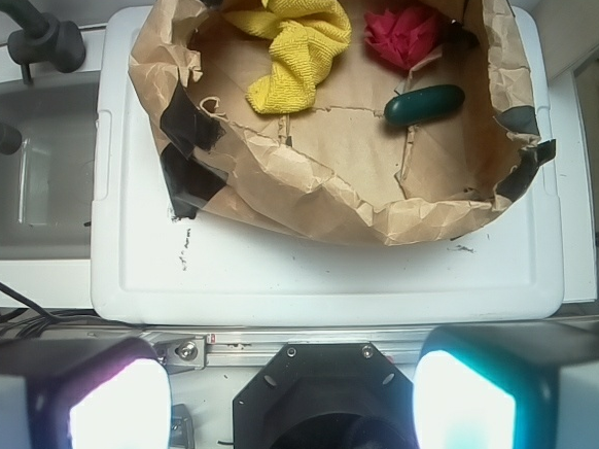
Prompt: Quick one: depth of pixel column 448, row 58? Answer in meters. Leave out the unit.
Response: 0.294

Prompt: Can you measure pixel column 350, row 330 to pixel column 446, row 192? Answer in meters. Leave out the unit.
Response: 0.141

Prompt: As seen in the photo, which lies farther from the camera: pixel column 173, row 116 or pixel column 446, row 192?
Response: pixel column 446, row 192

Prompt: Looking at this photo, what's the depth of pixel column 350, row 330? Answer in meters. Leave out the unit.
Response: 0.290

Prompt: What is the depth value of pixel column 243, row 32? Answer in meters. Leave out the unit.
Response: 0.301

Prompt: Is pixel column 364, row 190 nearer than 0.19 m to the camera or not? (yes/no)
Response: No.

